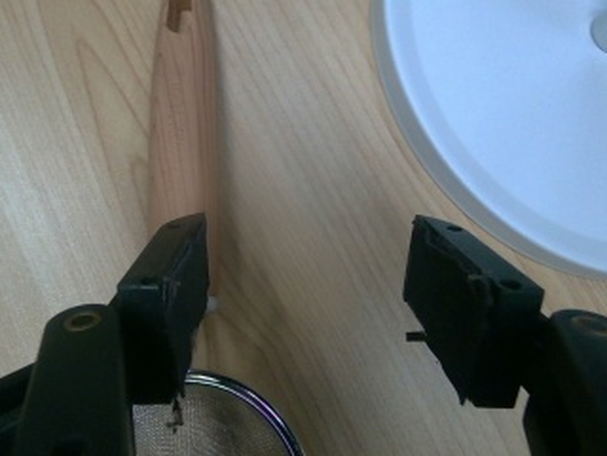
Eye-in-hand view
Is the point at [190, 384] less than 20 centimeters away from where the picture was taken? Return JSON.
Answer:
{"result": true}
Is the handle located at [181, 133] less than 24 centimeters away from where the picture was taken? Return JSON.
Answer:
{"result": true}
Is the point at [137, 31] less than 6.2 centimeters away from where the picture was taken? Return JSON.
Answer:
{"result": false}
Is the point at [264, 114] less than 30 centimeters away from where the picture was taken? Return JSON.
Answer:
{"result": true}
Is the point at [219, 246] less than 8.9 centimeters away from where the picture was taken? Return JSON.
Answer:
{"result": false}
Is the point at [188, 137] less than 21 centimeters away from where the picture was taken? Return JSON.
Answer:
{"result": true}
